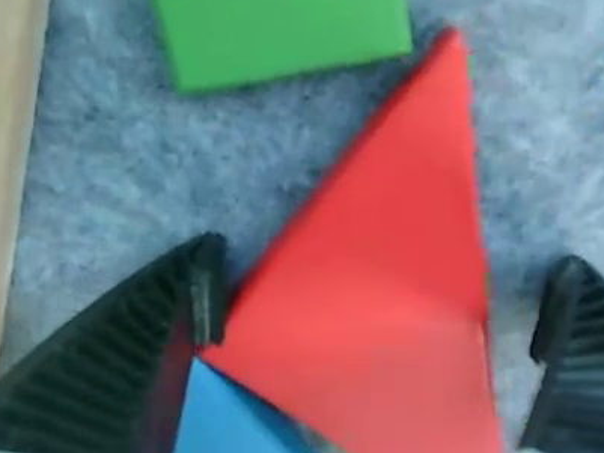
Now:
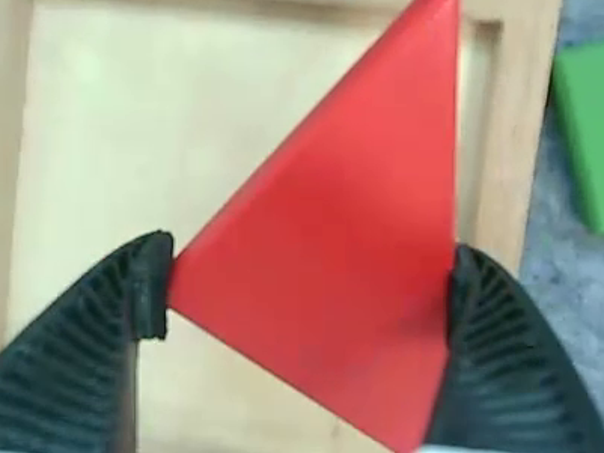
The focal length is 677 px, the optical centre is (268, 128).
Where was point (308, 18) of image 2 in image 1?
out of view
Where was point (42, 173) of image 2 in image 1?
out of view
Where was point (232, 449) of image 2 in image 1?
out of view
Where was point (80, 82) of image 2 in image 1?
out of view
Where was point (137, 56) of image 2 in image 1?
out of view
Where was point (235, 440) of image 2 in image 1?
out of view
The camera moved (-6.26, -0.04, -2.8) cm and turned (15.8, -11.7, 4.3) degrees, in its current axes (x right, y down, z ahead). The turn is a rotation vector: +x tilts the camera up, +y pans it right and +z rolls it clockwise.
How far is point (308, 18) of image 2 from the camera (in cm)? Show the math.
Match in image 1: out of view, so can't triangulate
Depth by eye ≈ 14.0 cm
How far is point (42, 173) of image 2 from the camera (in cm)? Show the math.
Match in image 1: out of view, so can't triangulate
Depth by eye ≈ 15.3 cm
